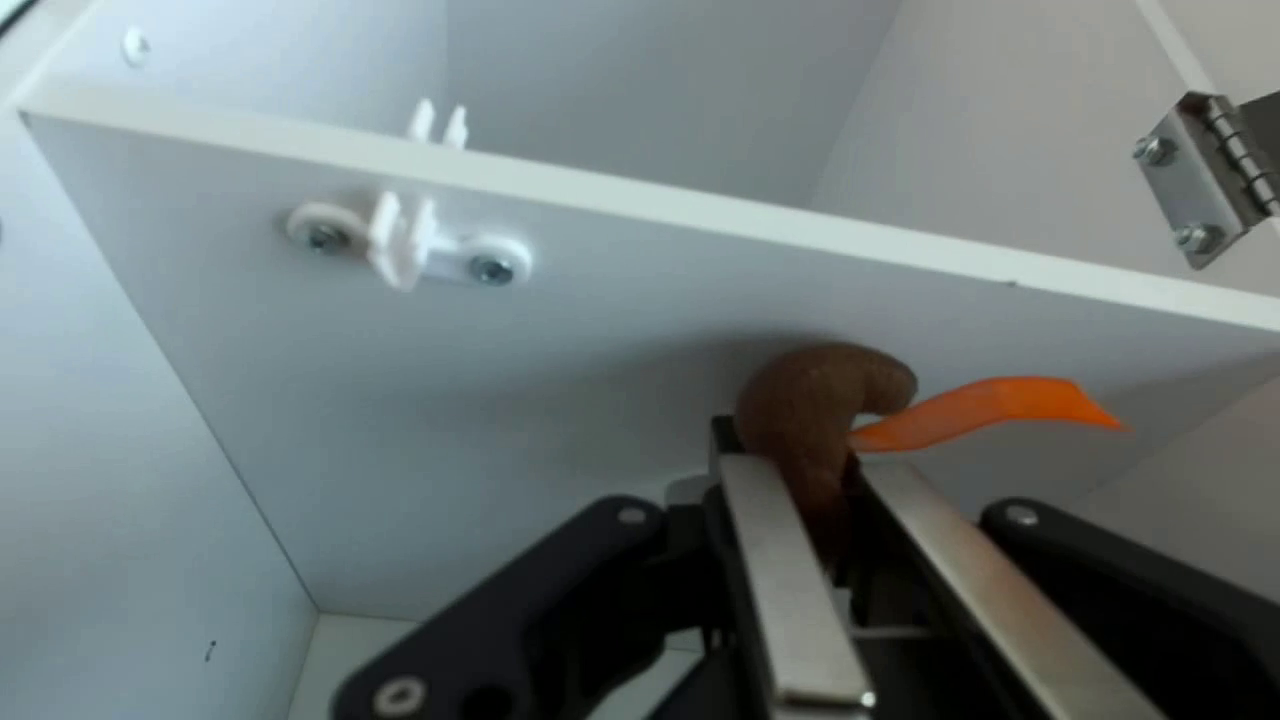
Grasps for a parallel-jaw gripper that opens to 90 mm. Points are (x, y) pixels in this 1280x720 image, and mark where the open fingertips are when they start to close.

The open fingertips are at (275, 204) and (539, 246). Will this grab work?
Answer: Yes

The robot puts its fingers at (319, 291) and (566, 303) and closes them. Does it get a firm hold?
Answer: No

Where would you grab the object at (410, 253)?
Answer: [[321, 220], [501, 237]]

